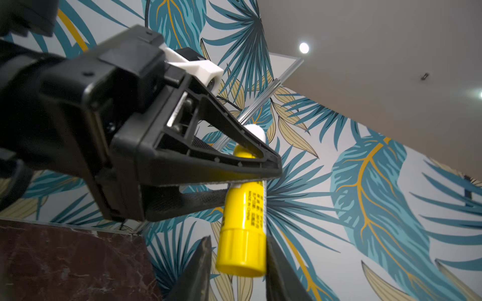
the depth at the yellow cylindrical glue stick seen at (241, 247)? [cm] 7.6
